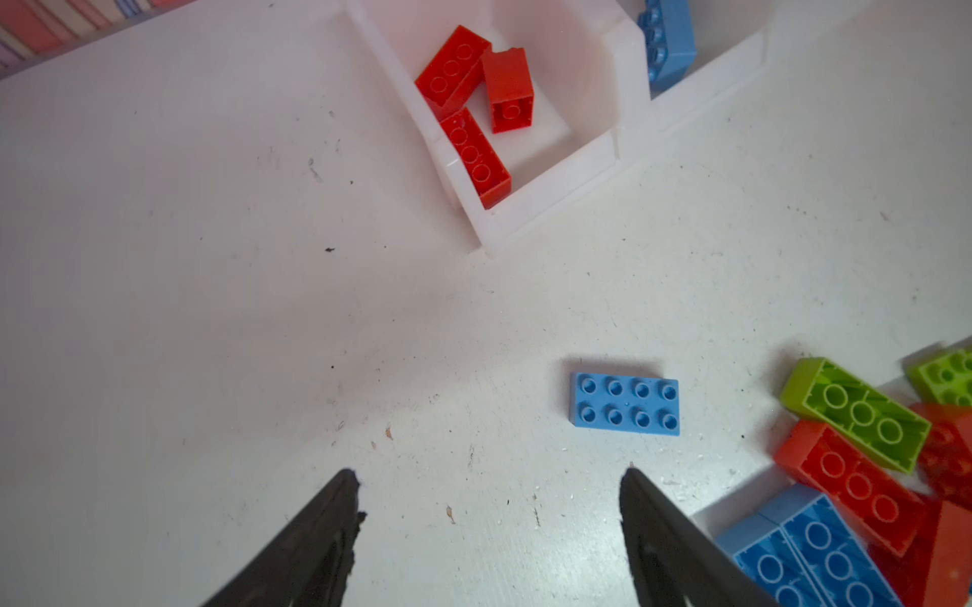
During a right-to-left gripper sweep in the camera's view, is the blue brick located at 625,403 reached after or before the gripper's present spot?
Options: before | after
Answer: before
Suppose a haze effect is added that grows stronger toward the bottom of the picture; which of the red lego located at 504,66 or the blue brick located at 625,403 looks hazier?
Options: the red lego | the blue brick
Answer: the blue brick
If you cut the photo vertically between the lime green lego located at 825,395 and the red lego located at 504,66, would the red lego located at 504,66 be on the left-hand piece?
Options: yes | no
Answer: yes
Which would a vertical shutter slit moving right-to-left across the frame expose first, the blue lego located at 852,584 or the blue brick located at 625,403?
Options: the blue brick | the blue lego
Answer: the blue lego
